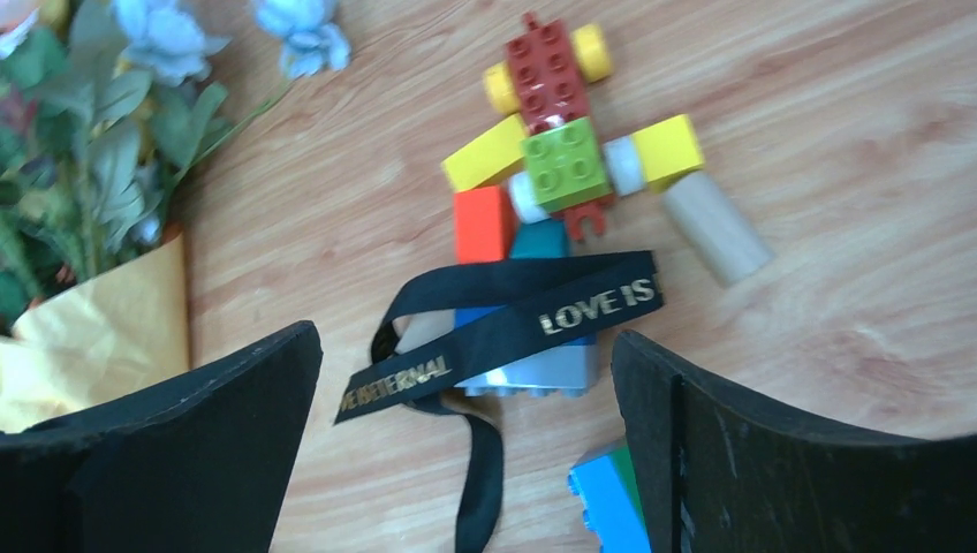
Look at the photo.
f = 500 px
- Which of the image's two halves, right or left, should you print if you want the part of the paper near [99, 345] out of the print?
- Right.
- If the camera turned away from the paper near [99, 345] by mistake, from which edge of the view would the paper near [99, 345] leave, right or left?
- Left.
